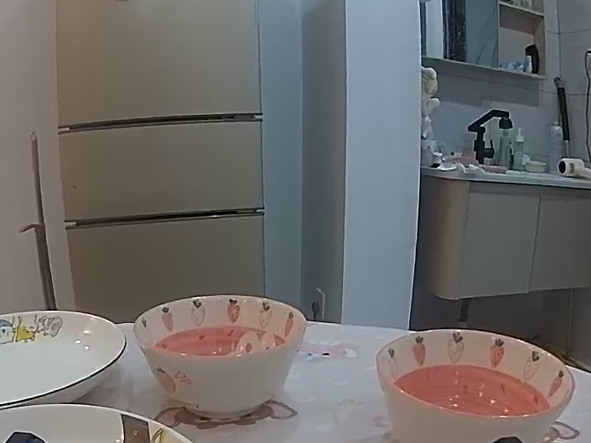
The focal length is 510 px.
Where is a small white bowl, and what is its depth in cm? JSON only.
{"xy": [206, 375], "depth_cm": 30.8}
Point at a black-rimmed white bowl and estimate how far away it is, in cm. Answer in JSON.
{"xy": [31, 357], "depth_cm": 43.3}
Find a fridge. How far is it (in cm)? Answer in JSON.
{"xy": [160, 140], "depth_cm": 120.8}
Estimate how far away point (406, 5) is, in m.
1.266
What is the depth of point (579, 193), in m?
1.554
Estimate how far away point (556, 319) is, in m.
2.085
